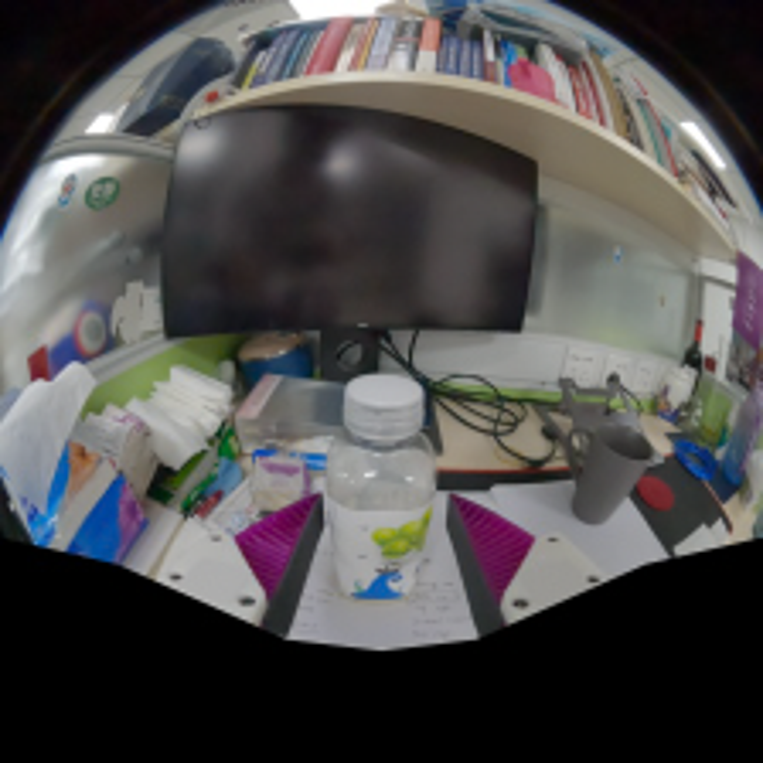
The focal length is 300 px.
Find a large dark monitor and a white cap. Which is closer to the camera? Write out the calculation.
Large dark monitor: at (352, 212), depth ~ 33.7 cm
White cap: at (386, 403), depth ~ 13.8 cm
Depths: 13.8 < 33.7
Answer: white cap
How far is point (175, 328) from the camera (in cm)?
33.3
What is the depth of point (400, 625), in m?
0.170
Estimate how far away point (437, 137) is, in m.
0.309
